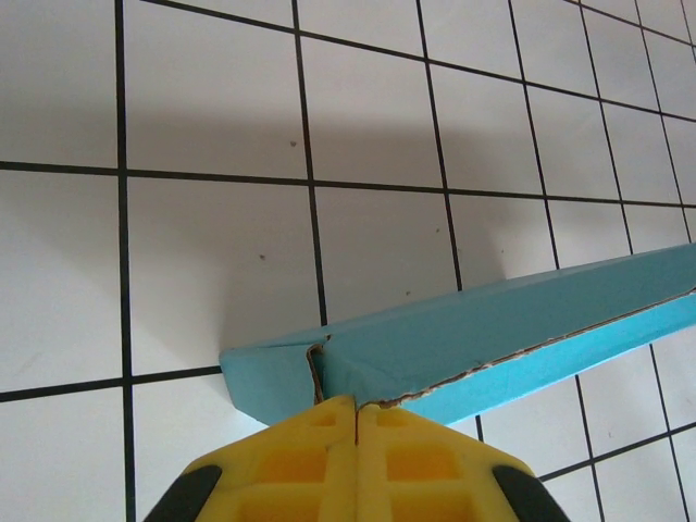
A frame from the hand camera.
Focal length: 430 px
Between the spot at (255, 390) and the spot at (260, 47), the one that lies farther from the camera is the spot at (260, 47).
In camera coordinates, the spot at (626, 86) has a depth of 42.5 cm.
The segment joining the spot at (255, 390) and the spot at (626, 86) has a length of 46.4 cm.
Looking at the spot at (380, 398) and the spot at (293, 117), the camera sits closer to the spot at (380, 398).
